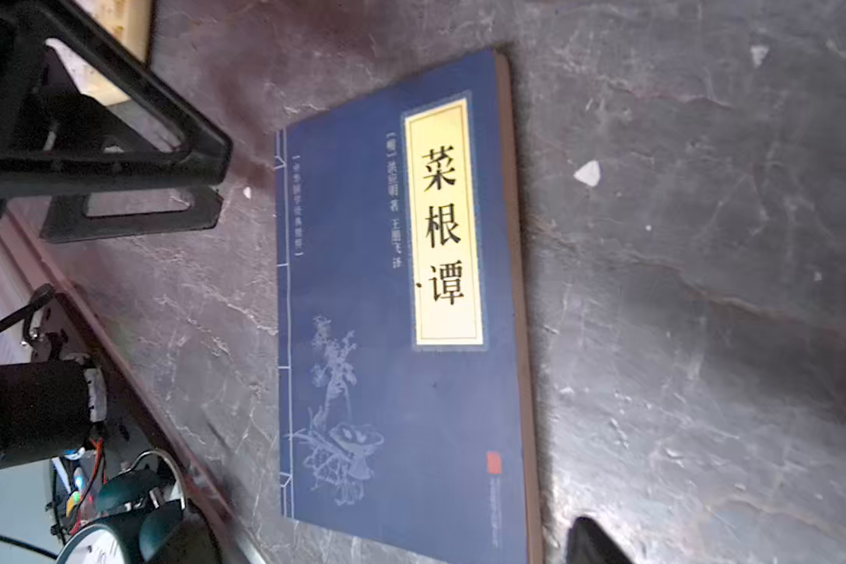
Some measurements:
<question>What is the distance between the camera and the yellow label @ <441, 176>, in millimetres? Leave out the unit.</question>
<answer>219</answer>
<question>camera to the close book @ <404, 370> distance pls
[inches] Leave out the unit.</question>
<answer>8.9</answer>
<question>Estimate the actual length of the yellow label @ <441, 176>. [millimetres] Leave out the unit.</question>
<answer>92</answer>
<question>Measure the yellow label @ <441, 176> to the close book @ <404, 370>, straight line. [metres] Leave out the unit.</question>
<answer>0.079</answer>
